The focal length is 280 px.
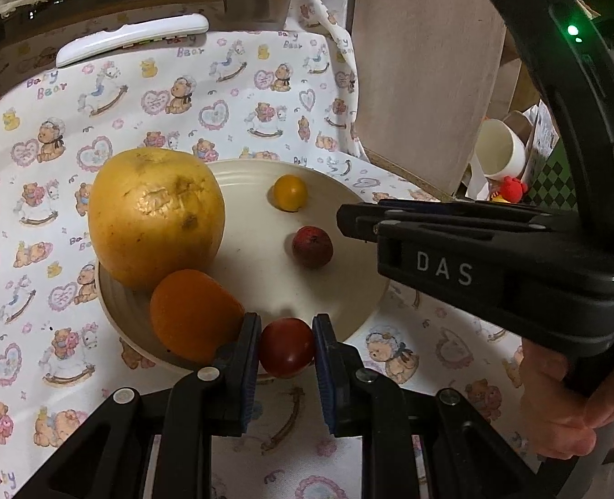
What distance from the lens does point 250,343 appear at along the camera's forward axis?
0.305 feet

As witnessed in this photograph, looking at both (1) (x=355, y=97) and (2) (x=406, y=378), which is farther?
(1) (x=355, y=97)

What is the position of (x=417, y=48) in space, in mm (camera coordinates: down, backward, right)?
(-232, -247, 136)

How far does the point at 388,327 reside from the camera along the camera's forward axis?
16.6 cm

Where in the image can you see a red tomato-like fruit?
(286,353)

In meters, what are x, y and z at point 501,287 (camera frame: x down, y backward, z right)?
(0.009, -0.054, 0.046)

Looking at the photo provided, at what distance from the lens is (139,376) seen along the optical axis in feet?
0.399

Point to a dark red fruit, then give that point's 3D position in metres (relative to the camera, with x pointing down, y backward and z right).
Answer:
[312, 247], at (-0.001, -0.175, 0.004)

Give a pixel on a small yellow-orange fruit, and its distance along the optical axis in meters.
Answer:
(290, 192), 0.216 meters

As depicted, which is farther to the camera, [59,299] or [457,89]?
[457,89]

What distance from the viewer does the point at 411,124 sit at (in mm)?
310

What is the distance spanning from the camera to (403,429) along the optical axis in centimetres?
5.5

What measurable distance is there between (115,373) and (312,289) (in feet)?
0.433

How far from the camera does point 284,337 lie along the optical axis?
0.105m

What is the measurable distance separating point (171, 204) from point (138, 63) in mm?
165

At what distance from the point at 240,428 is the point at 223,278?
0.387 ft

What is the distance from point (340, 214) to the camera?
15.8 cm

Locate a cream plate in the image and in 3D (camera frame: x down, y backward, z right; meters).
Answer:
(353, 310), at (0.034, -0.156, 0.027)

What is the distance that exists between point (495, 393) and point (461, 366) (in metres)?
0.034

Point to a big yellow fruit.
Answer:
(155, 216)

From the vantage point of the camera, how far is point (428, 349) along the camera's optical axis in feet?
0.516

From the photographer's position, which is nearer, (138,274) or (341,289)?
(138,274)
